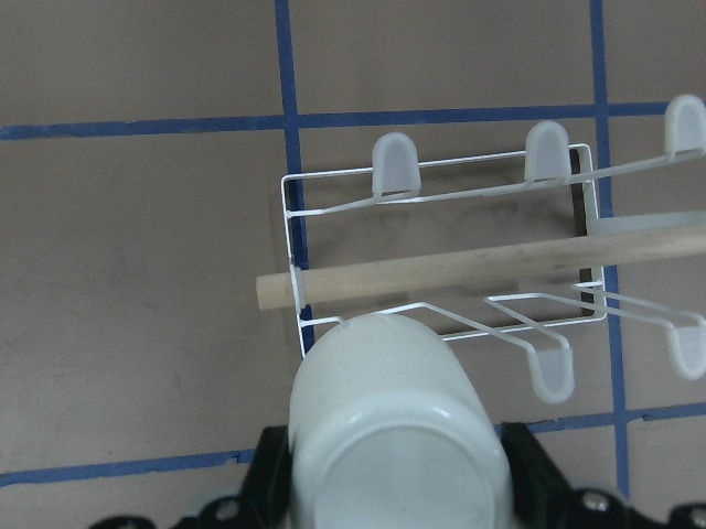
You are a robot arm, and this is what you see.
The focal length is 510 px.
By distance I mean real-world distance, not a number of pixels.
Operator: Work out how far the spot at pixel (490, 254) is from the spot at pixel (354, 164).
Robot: I get 0.185 meters.
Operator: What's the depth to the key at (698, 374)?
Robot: This photo doesn't show any key.
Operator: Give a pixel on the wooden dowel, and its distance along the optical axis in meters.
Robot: (496, 269), 0.206 meters
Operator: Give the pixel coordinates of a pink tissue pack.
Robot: I don't see any pink tissue pack in this image.
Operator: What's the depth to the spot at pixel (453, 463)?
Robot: The depth is 0.132 meters.
